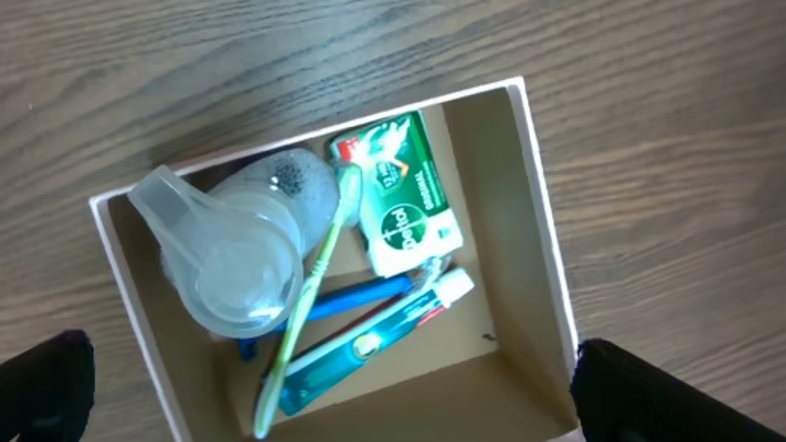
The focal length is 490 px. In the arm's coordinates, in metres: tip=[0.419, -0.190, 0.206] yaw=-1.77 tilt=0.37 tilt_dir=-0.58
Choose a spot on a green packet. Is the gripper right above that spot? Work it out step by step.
Green packet: pixel (400, 189)
Going straight down, the gripper lands at: (310, 274)
Gap right in the picture ≈ 0.063 m
Gap up in the picture ≈ 0.010 m
Picture right, in the arm's axes = (cos(yaw), sin(yaw)) = (cos(-1.77), sin(-1.77)) = (-0.198, -0.980)
Picture up, in the arm's axes = (-sin(yaw), cos(yaw)) = (0.980, -0.198)
Move = gap right × picture right + gap up × picture up = 0.063 × (-0.198, -0.980) + 0.010 × (0.980, -0.198) = (-0.003, -0.064) m
New position = tip + move = (0.419, -0.190) + (-0.003, -0.064) = (0.416, -0.254) m
Distance to move = √((-0.003)² + (-0.064)²) = 0.064 m
Lined up (within 0.02 m)? 0.064 ≥ 0.02, so no
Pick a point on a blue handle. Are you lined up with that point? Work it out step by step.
Blue handle: pixel (352, 299)
Going straight down, the gripper lands at: (310, 274)
Gap right in the picture ≈ 0.039 m
Gap up in the picture ≈ -0.062 m
Picture right, in the arm's axes = (cos(yaw), sin(yaw)) = (cos(-1.77), sin(-1.77)) = (-0.198, -0.980)
Picture up, in the arm's axes = (-sin(yaw), cos(yaw)) = (0.980, -0.198)
Move = gap right × picture right + gap up × picture up = 0.039 × (-0.198, -0.980) + (-0.062) × (0.980, -0.198) = (-0.068, -0.026) m
New position = tip + move = (0.419, -0.190) + (-0.068, -0.026) = (0.351, -0.216) m
Distance to move = √((-0.068)² + (-0.026)²) = 0.073 m
Lined up (within 0.02 m)? 0.073 ≥ 0.02, so no
